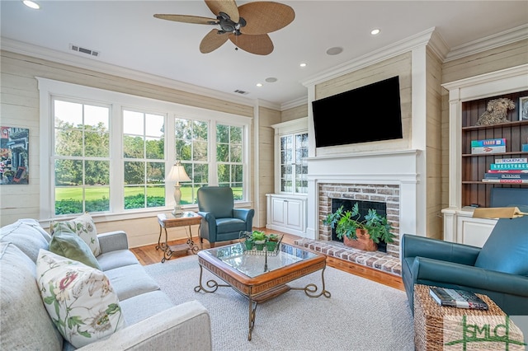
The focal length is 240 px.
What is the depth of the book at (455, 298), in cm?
146.7
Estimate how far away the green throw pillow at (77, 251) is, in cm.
149.4
